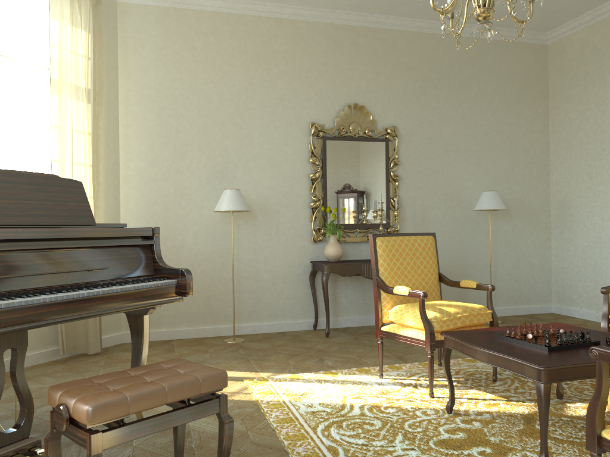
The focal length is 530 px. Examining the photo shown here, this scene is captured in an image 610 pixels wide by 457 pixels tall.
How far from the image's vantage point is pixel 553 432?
286cm

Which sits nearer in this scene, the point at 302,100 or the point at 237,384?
the point at 237,384

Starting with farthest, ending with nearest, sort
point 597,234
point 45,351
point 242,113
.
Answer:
point 597,234, point 242,113, point 45,351

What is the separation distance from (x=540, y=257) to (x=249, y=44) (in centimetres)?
448

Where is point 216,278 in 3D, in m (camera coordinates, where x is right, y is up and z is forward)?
(-0.95, -0.54, 5.67)

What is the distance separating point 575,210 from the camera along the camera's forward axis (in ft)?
21.3

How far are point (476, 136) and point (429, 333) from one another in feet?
12.6

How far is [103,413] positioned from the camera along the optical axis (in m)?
1.76

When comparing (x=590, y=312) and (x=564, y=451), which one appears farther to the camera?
(x=590, y=312)

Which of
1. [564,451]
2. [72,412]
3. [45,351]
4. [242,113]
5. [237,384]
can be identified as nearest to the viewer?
[72,412]

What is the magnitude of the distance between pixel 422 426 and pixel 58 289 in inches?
81.3

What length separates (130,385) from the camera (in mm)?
1948

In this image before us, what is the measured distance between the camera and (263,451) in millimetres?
2682

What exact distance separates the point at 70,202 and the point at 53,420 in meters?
1.21

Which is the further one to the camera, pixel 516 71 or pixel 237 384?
pixel 516 71

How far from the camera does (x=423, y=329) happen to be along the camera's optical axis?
3.62 m

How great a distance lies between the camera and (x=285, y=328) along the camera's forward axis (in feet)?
19.2

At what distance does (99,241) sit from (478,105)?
522 centimetres

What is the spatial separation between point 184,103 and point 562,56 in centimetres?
472

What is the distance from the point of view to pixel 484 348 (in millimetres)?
2749

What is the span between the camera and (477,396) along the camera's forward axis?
3.50 m

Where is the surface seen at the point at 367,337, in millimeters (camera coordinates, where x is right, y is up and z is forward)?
(653, -1130, 5492)

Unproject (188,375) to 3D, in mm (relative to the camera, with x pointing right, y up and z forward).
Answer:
(-457, -576, 2072)
